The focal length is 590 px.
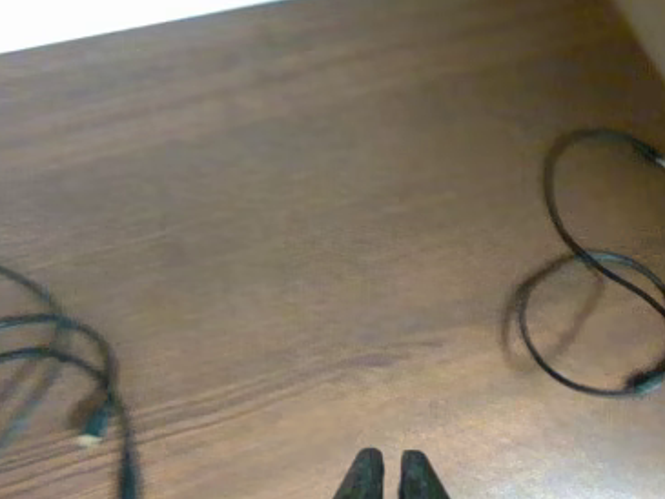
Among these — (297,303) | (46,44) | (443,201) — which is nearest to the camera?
(297,303)

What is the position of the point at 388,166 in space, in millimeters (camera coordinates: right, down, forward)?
(58, -83, 595)

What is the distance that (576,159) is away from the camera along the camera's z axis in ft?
1.997

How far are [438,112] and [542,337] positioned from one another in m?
0.261

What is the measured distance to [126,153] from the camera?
0.589 meters

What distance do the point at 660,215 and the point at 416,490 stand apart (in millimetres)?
612

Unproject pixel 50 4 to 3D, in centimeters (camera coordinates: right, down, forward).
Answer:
(-26.8, -23.5, 59.9)

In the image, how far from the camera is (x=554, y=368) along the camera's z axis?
1.693ft

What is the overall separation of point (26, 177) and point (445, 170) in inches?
15.60

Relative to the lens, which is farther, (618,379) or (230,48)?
(230,48)

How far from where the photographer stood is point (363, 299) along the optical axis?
537mm

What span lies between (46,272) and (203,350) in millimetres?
154

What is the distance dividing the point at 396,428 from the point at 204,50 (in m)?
0.434

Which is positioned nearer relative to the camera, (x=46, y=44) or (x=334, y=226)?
(x=334, y=226)

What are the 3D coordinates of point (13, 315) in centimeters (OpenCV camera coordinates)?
(-26.5, 5.6, 52.1)

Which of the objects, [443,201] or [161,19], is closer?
[443,201]

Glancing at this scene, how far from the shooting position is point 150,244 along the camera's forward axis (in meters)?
0.552

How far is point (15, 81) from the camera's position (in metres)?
0.617

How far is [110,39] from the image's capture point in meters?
0.645

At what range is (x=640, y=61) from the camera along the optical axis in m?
0.670

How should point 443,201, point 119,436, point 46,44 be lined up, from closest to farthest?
point 119,436 → point 443,201 → point 46,44

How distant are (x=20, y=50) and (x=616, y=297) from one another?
2.112 feet

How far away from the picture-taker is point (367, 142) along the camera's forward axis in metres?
0.606
